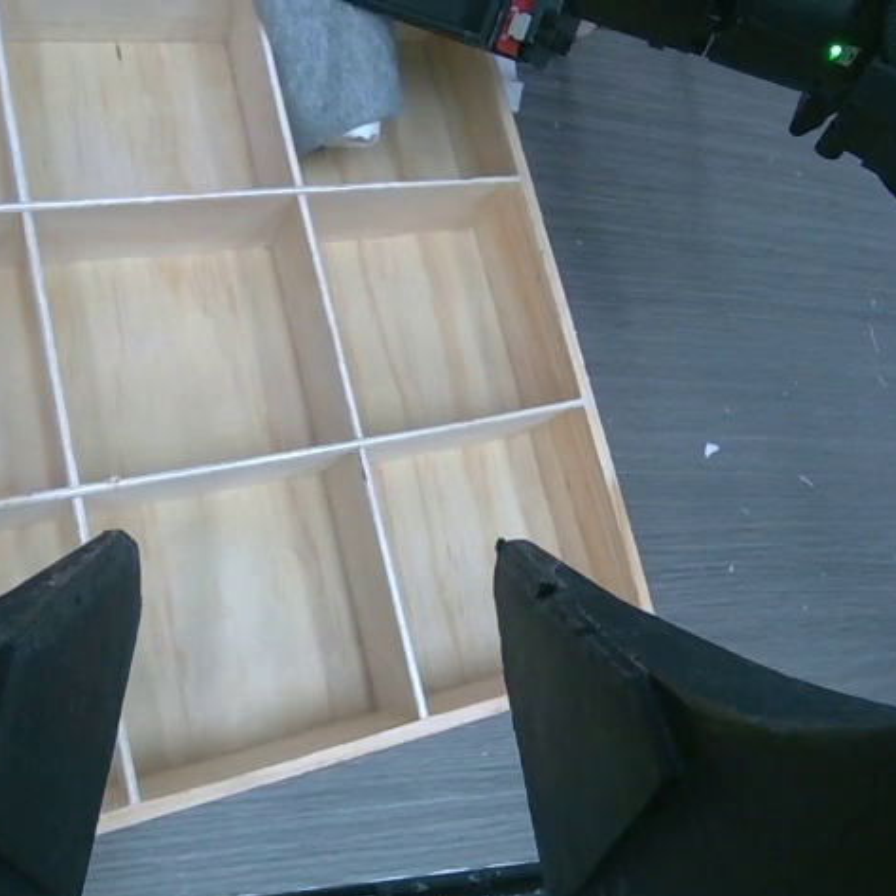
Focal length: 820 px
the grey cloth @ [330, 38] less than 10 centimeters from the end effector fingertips no
